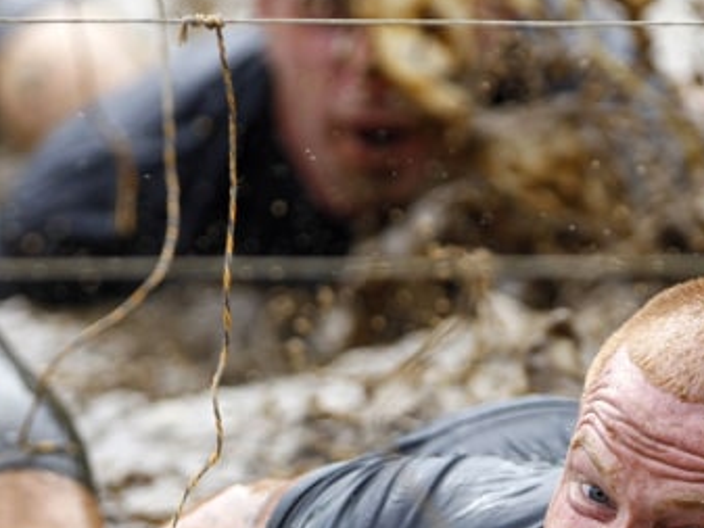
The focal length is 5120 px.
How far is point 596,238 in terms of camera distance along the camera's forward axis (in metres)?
12.1

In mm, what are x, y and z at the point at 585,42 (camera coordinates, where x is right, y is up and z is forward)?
(562, 532, 12309)

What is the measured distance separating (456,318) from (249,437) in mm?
569

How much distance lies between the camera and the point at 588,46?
1225 cm

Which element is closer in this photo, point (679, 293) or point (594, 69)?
point (679, 293)

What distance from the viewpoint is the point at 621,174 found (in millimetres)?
12151

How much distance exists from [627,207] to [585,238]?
0.44ft

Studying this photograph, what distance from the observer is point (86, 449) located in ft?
35.3

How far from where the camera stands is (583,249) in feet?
39.8

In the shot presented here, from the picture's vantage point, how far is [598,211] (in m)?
12.2

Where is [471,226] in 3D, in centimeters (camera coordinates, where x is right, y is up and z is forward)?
(28, 9, 1224)

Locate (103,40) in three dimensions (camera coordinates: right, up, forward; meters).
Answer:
(-0.75, 0.68, 15.58)

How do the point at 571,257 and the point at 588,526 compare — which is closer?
the point at 588,526

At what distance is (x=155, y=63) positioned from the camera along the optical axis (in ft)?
48.1

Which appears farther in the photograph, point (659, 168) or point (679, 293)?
point (659, 168)

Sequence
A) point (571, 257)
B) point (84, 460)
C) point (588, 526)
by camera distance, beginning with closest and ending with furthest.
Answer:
point (588, 526)
point (84, 460)
point (571, 257)

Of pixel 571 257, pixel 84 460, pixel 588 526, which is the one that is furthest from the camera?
pixel 571 257

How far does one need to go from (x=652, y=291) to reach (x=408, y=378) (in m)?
0.83

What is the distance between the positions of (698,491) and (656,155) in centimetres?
586

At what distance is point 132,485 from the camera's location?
1112 cm

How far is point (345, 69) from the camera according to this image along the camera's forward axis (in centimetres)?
1238

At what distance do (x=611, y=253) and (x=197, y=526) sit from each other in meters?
4.31

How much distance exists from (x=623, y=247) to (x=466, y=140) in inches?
18.7
